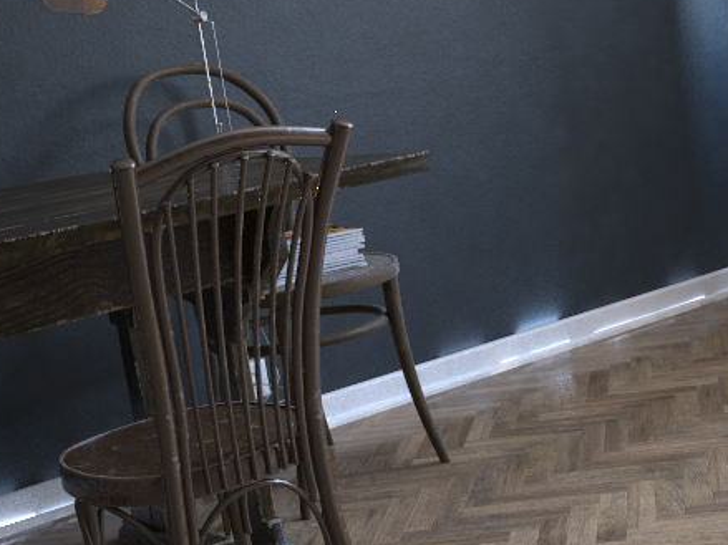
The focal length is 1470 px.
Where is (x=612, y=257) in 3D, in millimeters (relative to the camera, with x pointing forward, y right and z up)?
(4139, 705, 42)

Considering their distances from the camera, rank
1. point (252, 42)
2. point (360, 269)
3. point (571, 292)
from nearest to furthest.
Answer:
point (360, 269) < point (252, 42) < point (571, 292)

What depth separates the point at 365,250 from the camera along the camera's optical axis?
3.67 meters

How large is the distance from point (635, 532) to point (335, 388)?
1243mm

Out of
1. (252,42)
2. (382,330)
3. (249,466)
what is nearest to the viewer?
(249,466)

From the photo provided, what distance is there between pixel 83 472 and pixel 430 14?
210 centimetres

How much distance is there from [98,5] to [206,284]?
0.69 m

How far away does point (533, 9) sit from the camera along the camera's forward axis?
395cm

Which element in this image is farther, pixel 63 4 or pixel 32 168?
pixel 32 168

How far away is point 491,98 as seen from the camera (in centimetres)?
388

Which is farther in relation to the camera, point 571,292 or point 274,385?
point 571,292

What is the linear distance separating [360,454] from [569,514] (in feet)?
2.42

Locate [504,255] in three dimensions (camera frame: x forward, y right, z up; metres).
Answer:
(3.92, 0.38, 0.04)

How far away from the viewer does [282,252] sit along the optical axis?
7.44 feet

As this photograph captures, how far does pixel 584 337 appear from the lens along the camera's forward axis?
4.05m

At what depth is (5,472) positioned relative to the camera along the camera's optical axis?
317cm

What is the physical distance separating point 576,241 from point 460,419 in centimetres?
82

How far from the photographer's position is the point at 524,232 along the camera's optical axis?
3957mm

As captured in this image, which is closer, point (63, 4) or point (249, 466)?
point (249, 466)

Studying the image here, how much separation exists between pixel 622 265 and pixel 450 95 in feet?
2.52

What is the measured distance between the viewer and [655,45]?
13.8 feet

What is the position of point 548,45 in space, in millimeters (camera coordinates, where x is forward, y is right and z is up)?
(3980, 501, 618)

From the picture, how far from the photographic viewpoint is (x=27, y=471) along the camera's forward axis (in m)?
3.20
